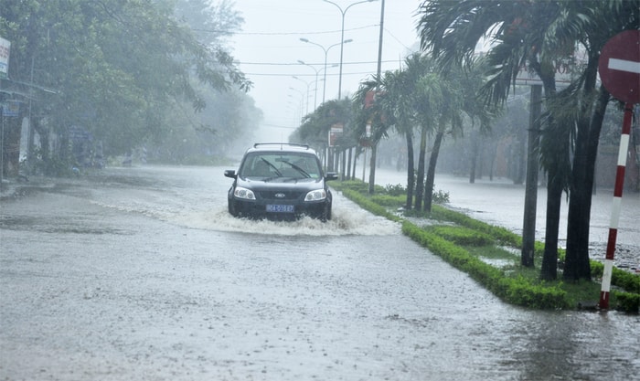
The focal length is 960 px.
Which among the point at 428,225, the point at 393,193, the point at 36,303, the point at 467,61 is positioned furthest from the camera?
the point at 393,193

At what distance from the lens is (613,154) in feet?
187

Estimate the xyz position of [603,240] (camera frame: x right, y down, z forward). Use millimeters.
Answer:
(5619, 995, 19062)

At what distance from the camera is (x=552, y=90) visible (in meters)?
12.1

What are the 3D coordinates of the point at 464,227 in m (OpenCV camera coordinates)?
(3.21, 0.81, 21.34)

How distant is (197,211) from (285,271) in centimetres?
1055

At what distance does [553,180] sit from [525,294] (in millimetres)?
1938

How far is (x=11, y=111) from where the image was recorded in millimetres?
29266

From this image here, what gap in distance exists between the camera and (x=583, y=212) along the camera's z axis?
451 inches

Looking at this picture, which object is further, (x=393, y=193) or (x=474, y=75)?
(x=393, y=193)

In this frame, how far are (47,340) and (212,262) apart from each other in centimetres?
548

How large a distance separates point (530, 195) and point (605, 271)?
12.7 feet

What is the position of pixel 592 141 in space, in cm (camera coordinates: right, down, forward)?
(321, -58, 1138)

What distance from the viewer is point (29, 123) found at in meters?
36.7

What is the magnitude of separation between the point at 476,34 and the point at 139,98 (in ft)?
99.1

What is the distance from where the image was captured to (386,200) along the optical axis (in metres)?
29.3

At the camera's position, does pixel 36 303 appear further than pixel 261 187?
No

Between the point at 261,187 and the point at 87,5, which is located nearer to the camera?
the point at 261,187

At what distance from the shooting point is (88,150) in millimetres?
51062

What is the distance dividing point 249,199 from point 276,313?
9448mm

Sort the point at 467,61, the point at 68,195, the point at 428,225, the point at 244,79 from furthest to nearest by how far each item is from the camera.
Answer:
the point at 244,79 → the point at 68,195 → the point at 428,225 → the point at 467,61

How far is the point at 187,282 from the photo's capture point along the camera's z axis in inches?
418

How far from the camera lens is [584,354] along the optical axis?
24.9 feet
